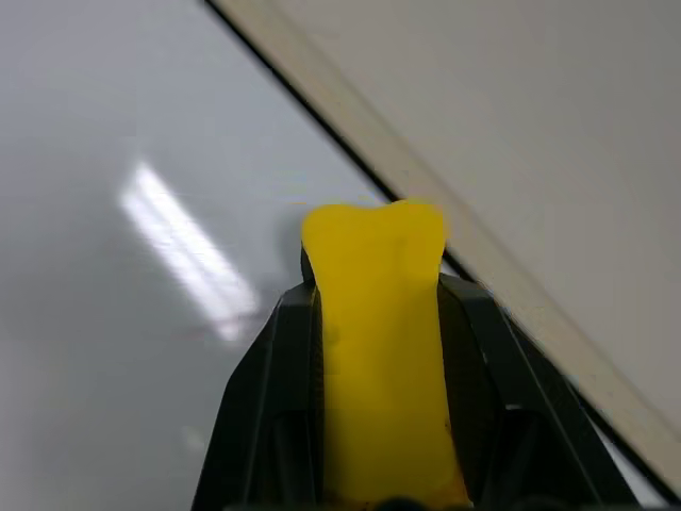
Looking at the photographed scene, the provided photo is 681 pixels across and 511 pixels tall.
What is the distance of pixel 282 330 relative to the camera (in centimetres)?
7.3

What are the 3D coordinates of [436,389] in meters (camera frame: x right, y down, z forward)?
(0.020, 0.026, 0.082)

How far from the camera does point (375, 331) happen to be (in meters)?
0.09

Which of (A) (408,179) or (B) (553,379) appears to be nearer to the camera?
(B) (553,379)

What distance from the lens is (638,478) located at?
10.9 cm

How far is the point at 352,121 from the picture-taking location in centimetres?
13.5

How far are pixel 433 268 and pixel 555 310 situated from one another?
0.169 ft

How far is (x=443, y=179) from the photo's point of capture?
13.1cm

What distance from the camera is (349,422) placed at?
0.08m

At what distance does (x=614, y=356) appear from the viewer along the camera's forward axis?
119 millimetres

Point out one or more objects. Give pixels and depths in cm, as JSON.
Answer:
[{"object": "small oblong eraser", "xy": [377, 350], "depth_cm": 8.5}]

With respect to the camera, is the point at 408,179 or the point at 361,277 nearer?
the point at 361,277

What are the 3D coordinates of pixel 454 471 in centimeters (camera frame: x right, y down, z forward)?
(2.2, 3.9, 7.6)

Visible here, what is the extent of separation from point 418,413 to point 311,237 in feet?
0.14

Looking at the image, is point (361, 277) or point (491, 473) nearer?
point (491, 473)

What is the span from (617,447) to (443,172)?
0.295 ft

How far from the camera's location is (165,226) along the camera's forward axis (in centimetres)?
12.1

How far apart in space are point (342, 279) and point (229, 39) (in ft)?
0.31
